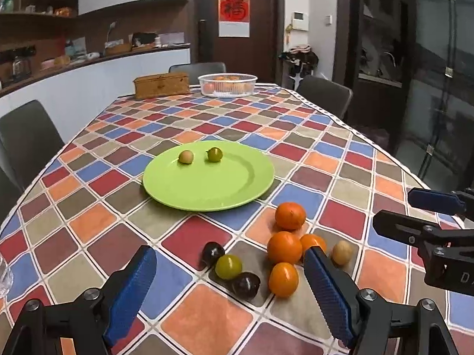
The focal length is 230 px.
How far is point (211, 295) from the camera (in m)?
0.215
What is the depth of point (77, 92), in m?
1.318
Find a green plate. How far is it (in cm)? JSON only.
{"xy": [232, 191], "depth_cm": 35.3}
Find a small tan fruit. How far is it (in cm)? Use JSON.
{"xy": [185, 156], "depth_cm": 41.4}
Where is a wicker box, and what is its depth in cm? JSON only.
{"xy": [161, 84], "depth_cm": 92.9}
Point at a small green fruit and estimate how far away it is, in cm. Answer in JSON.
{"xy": [213, 154], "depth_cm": 41.8}
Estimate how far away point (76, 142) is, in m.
0.564
